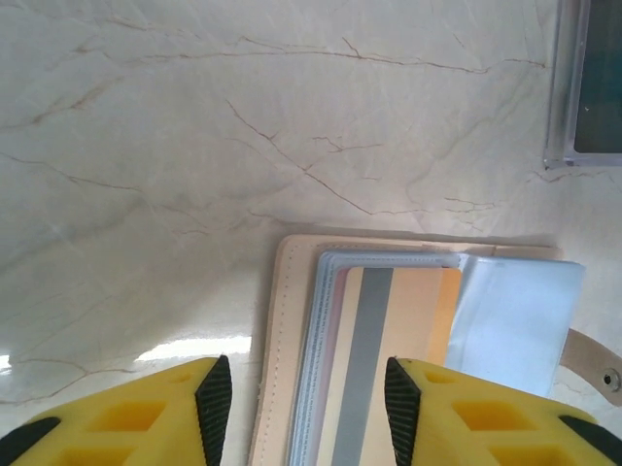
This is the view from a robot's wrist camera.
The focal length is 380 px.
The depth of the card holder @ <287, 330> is 12.6 centimeters.
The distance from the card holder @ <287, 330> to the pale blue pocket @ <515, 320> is 10.9 centimeters.
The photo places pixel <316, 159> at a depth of 11.9 centimeters.
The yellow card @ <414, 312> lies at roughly 14.2 centimeters from the camera.
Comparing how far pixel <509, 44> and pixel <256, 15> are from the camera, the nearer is pixel <256, 15>.
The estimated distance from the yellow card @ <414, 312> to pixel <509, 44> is 11.2 centimeters.
